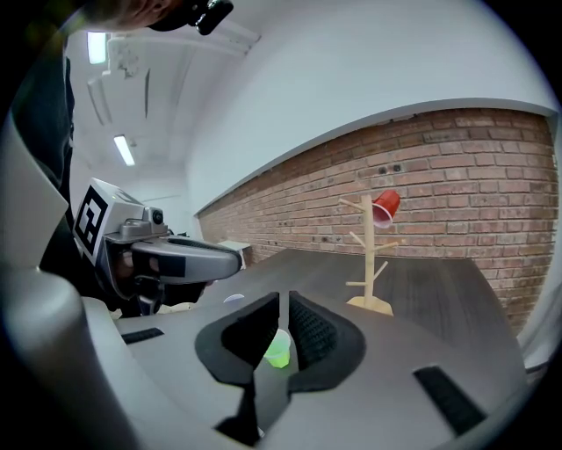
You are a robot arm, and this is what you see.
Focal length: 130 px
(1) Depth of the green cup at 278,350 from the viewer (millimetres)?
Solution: Close to 216 millimeters.
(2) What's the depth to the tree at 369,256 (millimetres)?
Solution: 280 millimeters.
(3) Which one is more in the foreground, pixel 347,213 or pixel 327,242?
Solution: Pixel 347,213, by the look of it.
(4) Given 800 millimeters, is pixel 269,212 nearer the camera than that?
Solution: No
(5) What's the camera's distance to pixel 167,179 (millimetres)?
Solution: Around 3032 millimeters.
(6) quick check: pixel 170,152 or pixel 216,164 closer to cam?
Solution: Pixel 216,164, it seems.
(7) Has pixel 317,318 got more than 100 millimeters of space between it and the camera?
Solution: No
